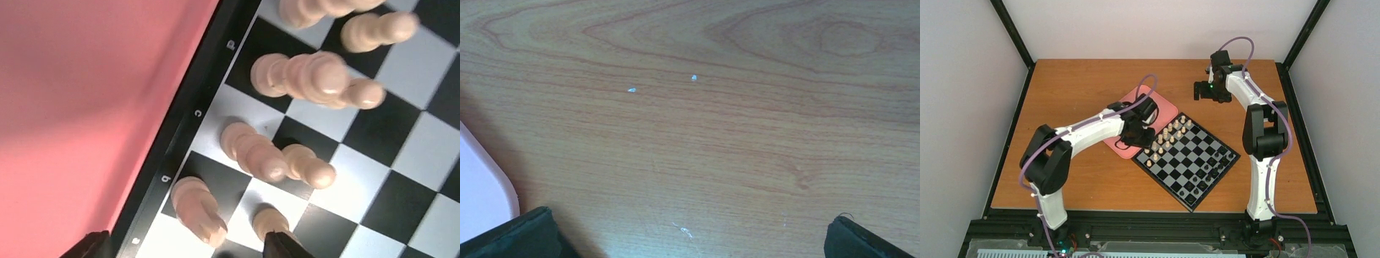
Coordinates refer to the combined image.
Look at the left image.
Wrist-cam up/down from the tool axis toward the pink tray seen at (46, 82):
up
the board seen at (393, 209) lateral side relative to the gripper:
right
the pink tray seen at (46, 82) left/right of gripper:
left
